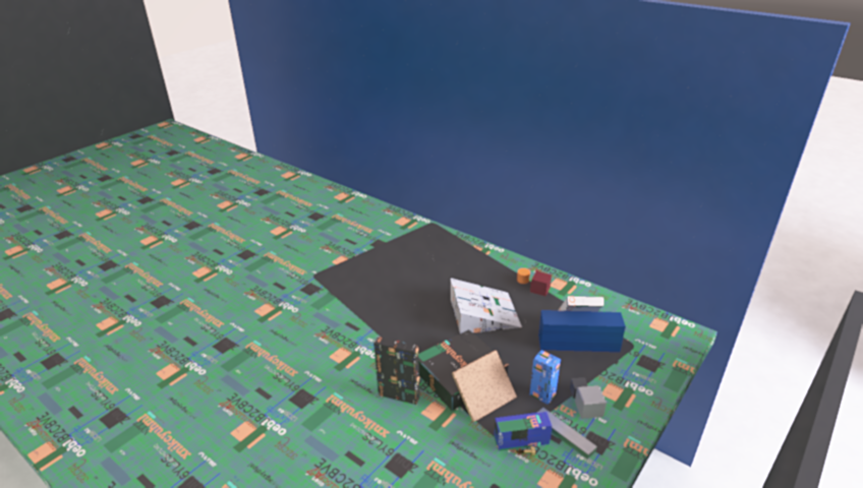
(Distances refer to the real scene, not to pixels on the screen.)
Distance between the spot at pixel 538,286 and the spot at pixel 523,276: 43 millimetres
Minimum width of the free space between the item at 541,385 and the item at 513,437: 50 millimetres
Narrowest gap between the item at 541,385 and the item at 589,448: 19 millimetres
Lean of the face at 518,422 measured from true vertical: 90°
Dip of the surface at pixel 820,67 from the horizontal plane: 90°
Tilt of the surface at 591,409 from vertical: 1°
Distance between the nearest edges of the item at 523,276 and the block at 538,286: 12 millimetres
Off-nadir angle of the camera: 57°
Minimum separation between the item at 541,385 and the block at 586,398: 31 millimetres
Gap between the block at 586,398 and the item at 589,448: 33 millimetres
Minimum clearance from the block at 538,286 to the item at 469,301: 43 millimetres
